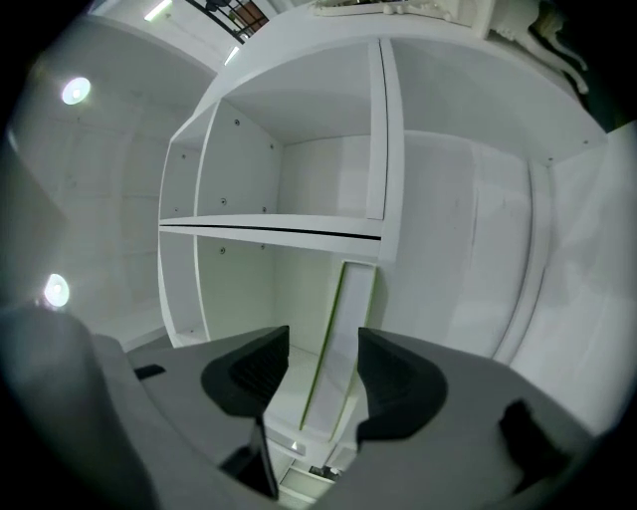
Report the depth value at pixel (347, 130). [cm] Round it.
31 cm
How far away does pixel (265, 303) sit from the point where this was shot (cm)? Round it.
45 cm
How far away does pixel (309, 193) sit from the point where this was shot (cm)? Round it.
40 cm
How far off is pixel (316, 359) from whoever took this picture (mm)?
435 mm
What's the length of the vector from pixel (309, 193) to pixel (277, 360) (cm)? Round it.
40 cm
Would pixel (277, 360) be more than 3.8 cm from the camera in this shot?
Yep
